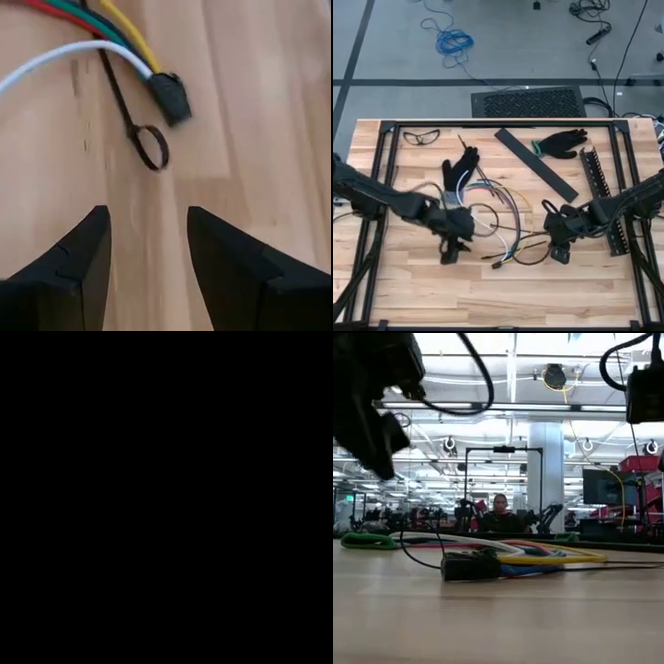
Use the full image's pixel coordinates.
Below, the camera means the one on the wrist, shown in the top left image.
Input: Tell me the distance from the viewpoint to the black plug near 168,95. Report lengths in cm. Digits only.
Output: 19.3
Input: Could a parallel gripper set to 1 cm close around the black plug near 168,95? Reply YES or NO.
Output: NO
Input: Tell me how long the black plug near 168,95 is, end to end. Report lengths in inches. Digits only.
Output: 1.4
